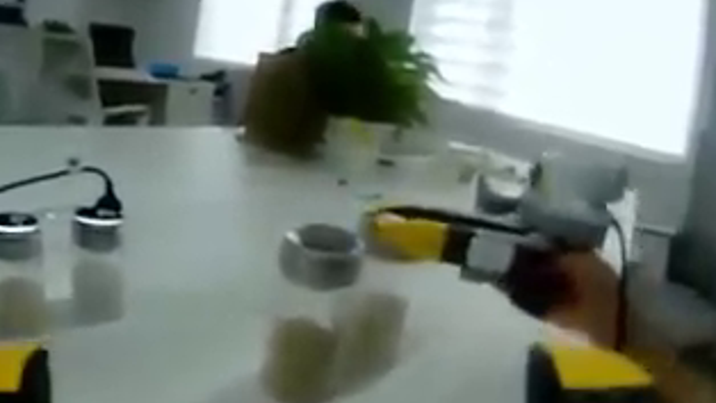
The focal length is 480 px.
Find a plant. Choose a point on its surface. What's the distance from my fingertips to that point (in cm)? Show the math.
Where the fingertips would meet: pixel (281, 327), depth ≈ 12.4 cm
Plant: pixel (372, 76), depth ≈ 106.0 cm
Forward = object depth - fingertip depth = 106.0 - 12.4 = 93.6 cm
Right of the fingertips ≈ 18.8 cm
Down from the fingertips ≈ -20.5 cm
Total distance = sqrt(forward^2 + right^2 + down^2) = sqrt(93.6^2 + 18.8^2 + (-20.5)^2) = 97.6 cm
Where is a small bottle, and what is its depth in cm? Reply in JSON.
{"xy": [12, 231], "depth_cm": 29.6}
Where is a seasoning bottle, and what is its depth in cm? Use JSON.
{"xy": [320, 258], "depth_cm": 28.4}
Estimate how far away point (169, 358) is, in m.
0.331
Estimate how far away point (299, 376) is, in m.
0.298
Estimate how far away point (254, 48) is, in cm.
392.7
